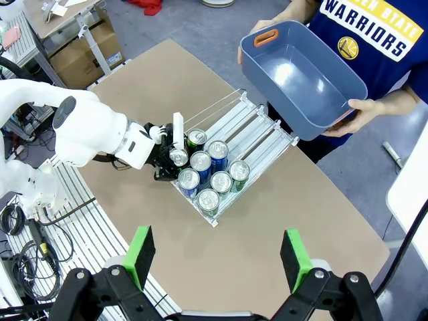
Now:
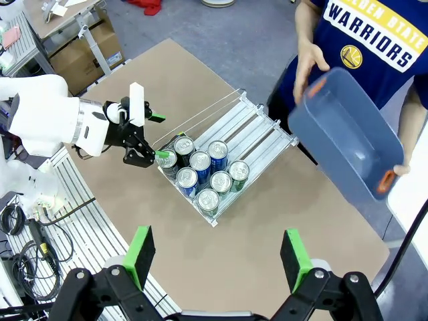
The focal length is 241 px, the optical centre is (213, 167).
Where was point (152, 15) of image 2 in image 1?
[152, 15]
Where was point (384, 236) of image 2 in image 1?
[384, 236]
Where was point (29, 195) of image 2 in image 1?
[29, 195]
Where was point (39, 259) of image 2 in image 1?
[39, 259]
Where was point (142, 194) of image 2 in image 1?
[142, 195]
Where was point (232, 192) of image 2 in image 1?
[232, 192]
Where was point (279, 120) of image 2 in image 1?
[279, 120]
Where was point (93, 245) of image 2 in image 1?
[93, 245]
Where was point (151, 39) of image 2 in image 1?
[151, 39]
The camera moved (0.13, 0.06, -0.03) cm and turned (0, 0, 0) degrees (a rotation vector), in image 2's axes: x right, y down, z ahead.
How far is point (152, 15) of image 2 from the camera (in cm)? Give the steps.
Same point in image 1: (152, 15)
Lens distortion: too large to triangulate
Estimated depth ~ 217.6 cm
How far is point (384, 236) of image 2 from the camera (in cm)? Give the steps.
Same point in image 1: (384, 236)
Lens distortion: too large to triangulate
Estimated depth ~ 151.1 cm
